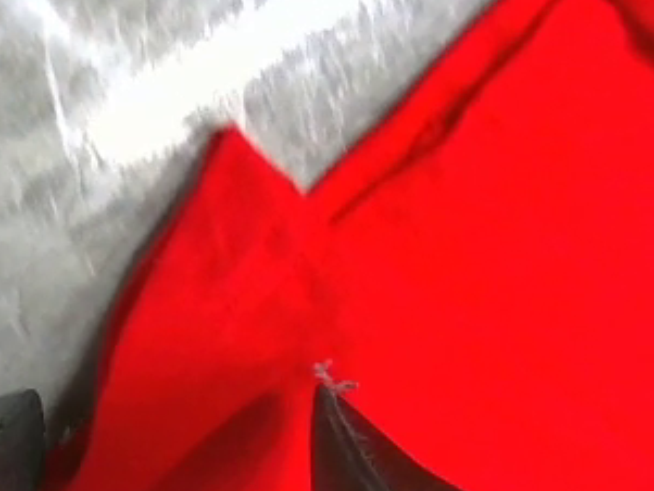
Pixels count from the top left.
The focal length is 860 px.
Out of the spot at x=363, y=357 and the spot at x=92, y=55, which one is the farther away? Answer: spot at x=363, y=357
